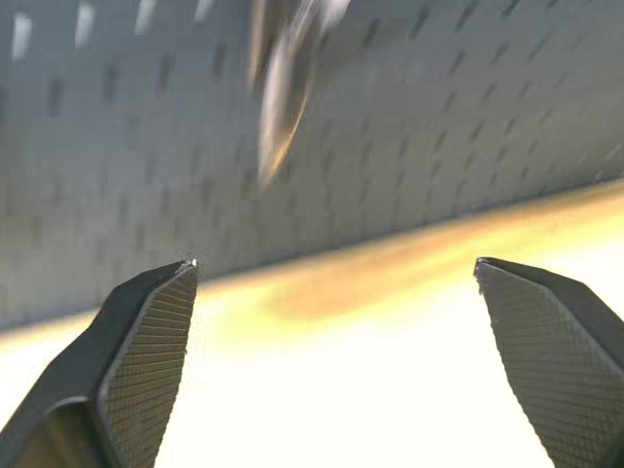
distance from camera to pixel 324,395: 21.3 cm
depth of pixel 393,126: 20.9 cm
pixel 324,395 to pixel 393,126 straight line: 14.5 cm
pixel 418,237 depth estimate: 26.7 cm
